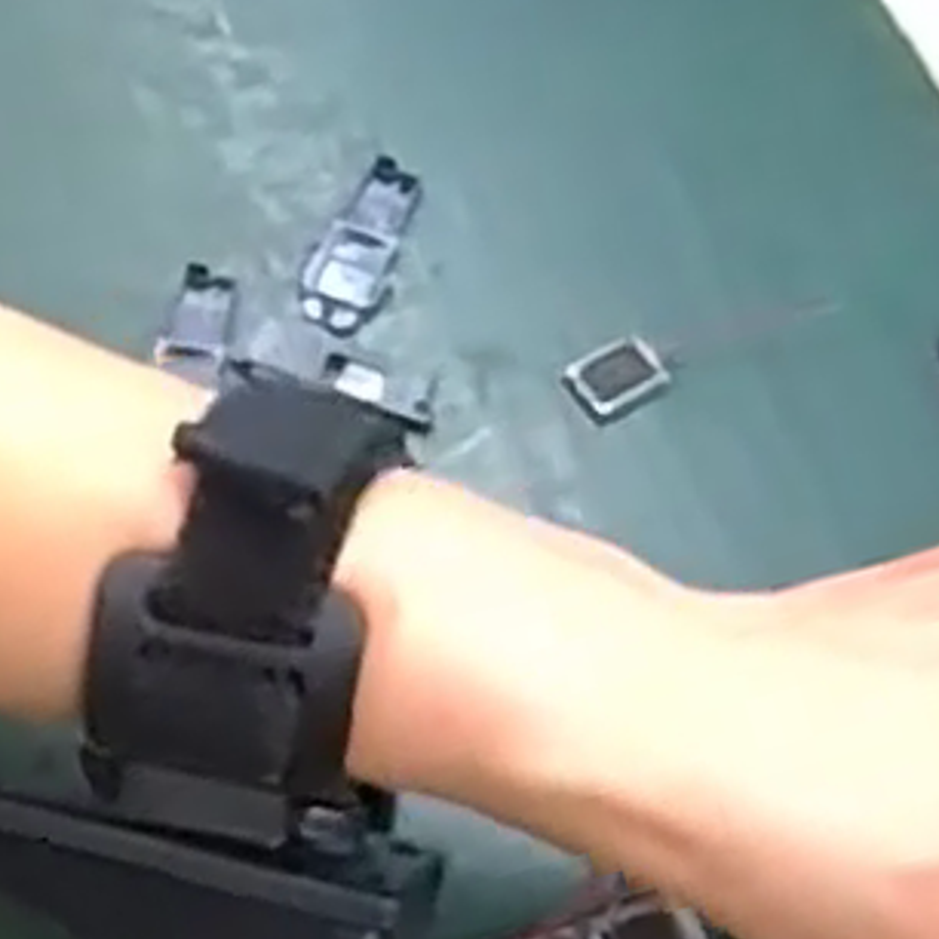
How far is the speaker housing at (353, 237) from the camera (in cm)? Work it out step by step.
Edge pixels: (412, 172), (318, 328)
Actual size ~ 3.6 cm
Size in the image = sqrt((412 - 318)**2 + (328 - 172)**2) = 182 px
Focal length ~ 2070 px
Depth = focal length * actual size / size in the image = 2070 * 3.6 / 182 = 40.9 cm
